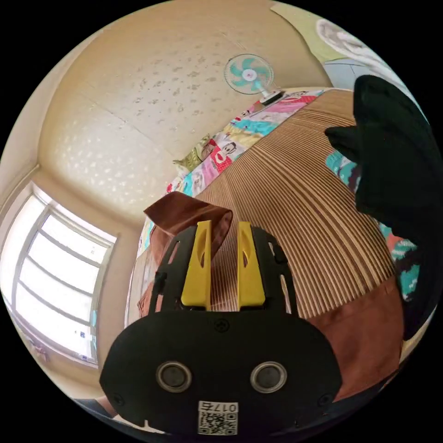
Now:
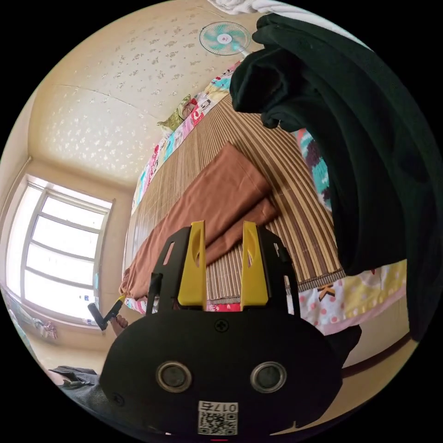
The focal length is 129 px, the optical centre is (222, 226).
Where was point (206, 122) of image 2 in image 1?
[238, 168]
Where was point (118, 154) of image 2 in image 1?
[128, 188]
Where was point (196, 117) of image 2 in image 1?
[220, 161]
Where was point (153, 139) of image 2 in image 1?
[167, 177]
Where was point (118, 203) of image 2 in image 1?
[123, 239]
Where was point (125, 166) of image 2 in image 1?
[134, 201]
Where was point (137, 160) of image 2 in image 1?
[147, 197]
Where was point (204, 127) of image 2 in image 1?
[236, 173]
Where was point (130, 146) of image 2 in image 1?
[141, 181]
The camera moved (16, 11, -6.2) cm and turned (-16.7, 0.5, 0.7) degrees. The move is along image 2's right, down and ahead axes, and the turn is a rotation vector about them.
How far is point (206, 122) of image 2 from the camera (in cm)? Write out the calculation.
Same point in image 1: (238, 168)
Lens distortion: too large to triangulate
Depth ≈ 55.9 cm
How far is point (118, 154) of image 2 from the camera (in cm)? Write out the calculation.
Same point in image 1: (128, 188)
Lens distortion: too large to triangulate
Depth ≈ 134.3 cm
